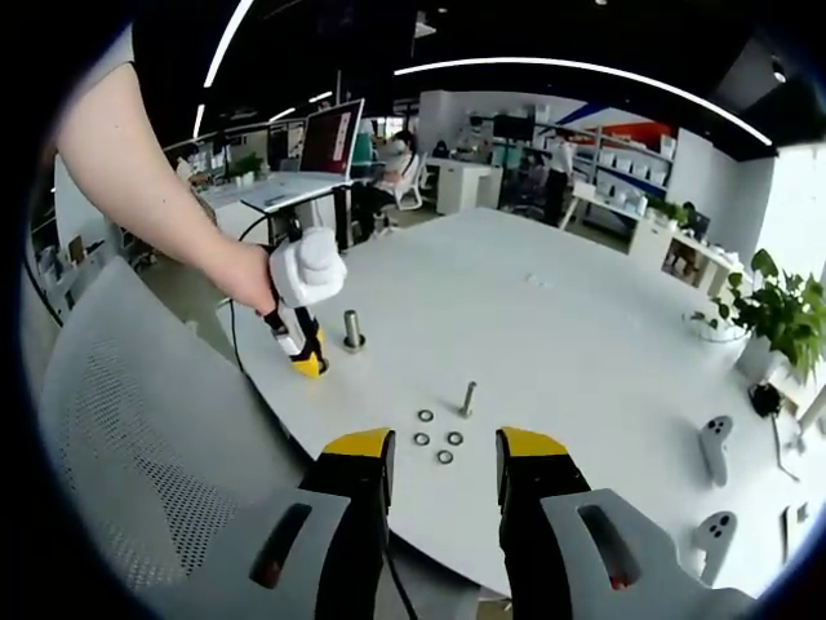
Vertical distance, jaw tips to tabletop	6.5 inches
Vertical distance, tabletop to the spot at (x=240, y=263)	7.3 inches
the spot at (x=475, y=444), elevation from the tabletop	0.0 inches
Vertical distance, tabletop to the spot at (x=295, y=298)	5.6 inches
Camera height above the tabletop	11.1 inches
